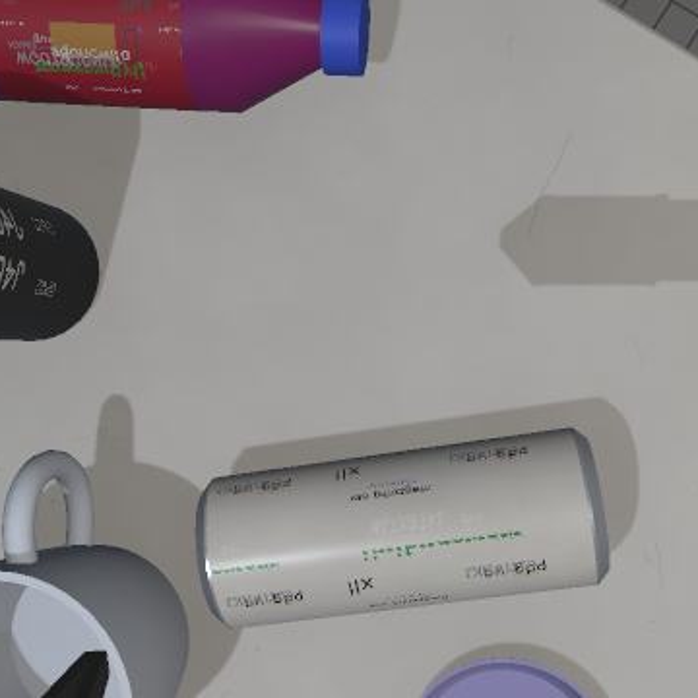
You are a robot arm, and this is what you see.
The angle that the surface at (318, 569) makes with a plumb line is 78°.
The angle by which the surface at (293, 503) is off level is 38°.
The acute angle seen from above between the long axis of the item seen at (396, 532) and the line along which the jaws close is 7°.
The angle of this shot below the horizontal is 83°.
